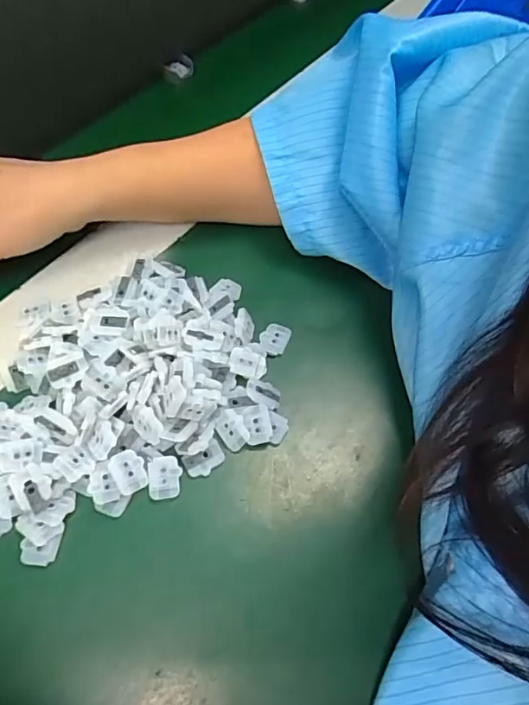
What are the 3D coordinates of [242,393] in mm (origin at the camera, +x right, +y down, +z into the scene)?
(-13, 24, 296)

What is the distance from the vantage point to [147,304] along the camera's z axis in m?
0.313

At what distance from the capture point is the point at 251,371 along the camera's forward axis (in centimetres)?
29.8

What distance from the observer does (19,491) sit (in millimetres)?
254

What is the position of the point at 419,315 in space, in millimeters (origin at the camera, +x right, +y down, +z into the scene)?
(83, -20, 264)

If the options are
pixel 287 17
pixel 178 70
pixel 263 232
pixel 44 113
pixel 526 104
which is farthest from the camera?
pixel 44 113

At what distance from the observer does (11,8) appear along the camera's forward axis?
25.63 inches

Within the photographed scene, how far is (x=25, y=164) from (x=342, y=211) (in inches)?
7.74

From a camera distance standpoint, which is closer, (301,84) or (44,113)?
(301,84)

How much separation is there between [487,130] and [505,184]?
29 mm

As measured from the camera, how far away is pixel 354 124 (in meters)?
0.280

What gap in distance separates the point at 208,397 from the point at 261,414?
0.032 meters

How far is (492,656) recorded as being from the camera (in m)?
0.175

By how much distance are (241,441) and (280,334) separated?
0.074 metres

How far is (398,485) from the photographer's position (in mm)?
278

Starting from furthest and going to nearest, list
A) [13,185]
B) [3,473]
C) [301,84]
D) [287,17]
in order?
[287,17] → [301,84] → [13,185] → [3,473]

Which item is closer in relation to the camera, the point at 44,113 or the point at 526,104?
the point at 526,104

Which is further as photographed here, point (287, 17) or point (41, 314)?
point (287, 17)

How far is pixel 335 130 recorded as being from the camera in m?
0.306

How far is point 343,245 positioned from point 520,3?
41.4 cm

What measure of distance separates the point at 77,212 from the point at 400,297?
199 mm

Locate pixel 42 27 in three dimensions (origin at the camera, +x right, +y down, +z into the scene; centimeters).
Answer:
(-32.6, -47.9, 72.9)

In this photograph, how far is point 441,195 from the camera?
0.254m
